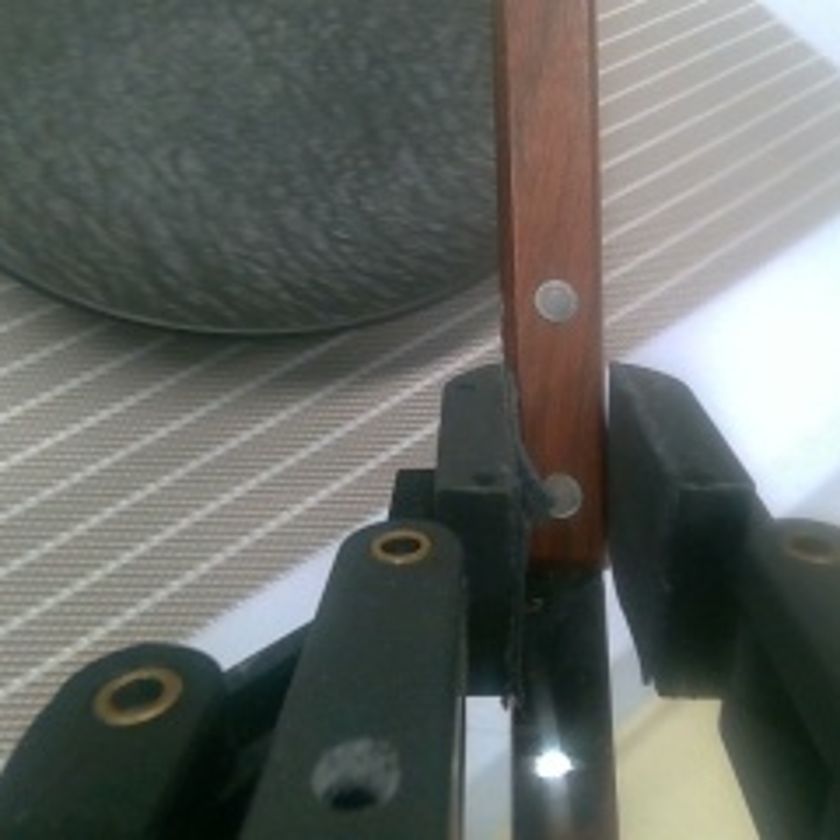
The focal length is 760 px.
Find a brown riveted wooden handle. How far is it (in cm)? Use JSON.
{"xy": [561, 439], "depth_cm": 10.2}
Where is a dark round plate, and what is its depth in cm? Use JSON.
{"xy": [208, 162], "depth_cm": 23.4}
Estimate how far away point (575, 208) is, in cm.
10.2
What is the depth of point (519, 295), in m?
0.102
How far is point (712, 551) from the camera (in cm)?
7.8
